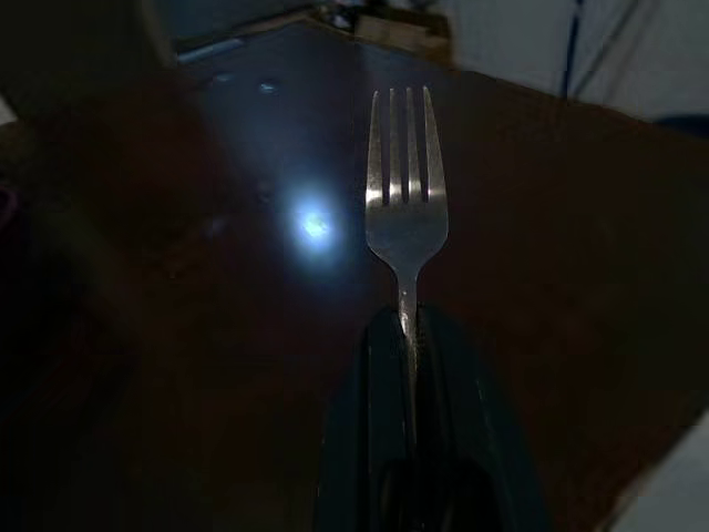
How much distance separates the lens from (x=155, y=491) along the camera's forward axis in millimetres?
199

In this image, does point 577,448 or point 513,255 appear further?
point 513,255

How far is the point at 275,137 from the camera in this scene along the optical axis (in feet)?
1.425

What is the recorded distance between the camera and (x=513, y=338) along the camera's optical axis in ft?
0.767

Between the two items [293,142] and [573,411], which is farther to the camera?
[293,142]

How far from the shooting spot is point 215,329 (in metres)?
0.262

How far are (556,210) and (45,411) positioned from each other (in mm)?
327

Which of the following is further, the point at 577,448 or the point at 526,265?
the point at 526,265

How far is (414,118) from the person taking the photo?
0.458ft

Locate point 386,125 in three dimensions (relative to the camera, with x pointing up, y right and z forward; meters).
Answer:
(0.043, 0.010, 0.143)

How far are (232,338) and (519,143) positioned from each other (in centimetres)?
26.9

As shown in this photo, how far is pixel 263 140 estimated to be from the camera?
1.425 ft

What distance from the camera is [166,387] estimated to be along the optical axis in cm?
23.7

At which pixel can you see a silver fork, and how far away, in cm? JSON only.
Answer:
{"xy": [406, 211], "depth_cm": 13.1}

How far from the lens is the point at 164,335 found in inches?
10.44

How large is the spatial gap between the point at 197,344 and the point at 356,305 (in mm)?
93

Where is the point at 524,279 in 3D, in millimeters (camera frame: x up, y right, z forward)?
(-11, 98, 261)
